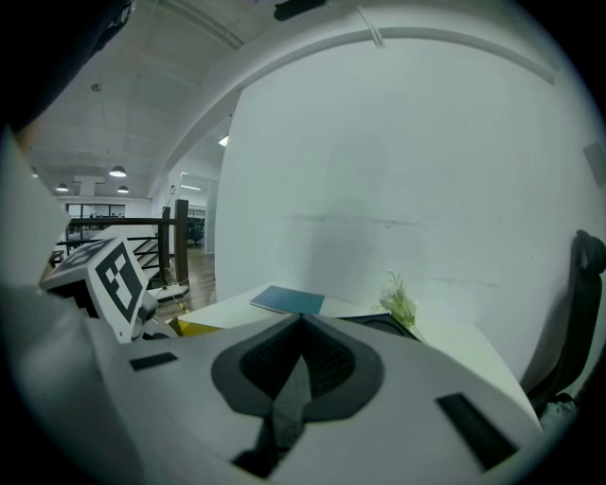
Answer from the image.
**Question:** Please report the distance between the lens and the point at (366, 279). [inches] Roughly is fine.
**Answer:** approximately 18 inches

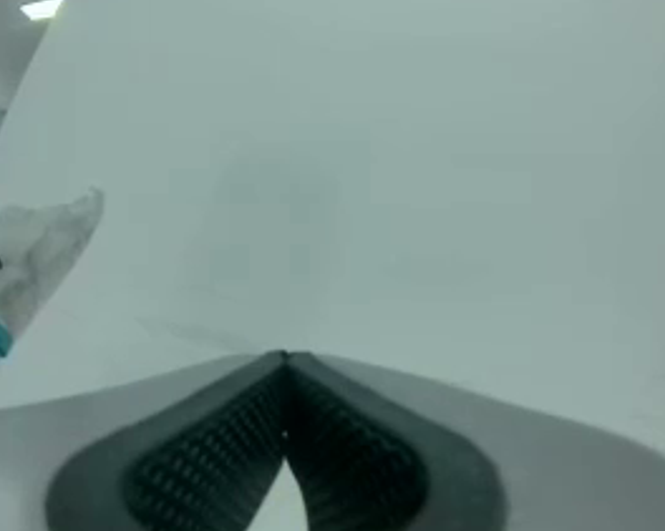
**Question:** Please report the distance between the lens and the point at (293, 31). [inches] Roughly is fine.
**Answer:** approximately 23 inches

